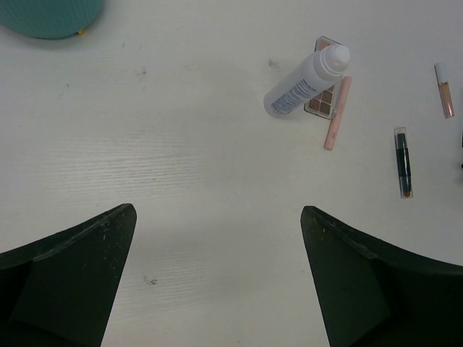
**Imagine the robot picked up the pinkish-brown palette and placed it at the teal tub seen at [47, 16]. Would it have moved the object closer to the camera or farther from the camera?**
Closer.

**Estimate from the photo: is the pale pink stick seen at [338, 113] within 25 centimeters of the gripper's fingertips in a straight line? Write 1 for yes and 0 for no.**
0

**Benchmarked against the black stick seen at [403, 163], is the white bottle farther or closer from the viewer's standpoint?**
Closer.

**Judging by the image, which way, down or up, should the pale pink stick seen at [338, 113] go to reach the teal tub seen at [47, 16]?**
Up.

